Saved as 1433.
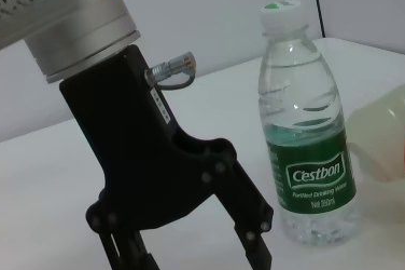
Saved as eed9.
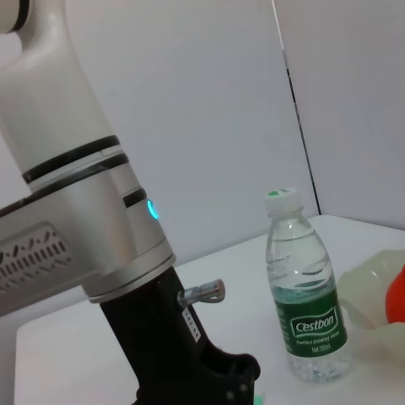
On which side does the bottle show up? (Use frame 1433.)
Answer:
Right
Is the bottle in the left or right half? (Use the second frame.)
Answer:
Right
